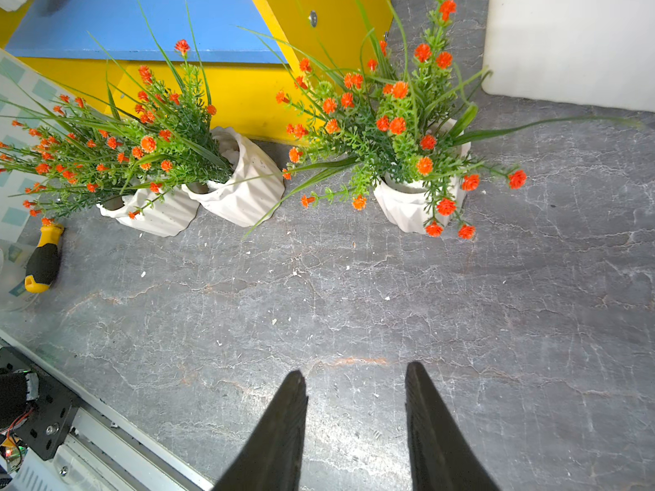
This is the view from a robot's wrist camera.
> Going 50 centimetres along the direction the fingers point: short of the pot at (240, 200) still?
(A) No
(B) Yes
A
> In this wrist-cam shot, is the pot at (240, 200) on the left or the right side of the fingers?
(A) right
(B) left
B
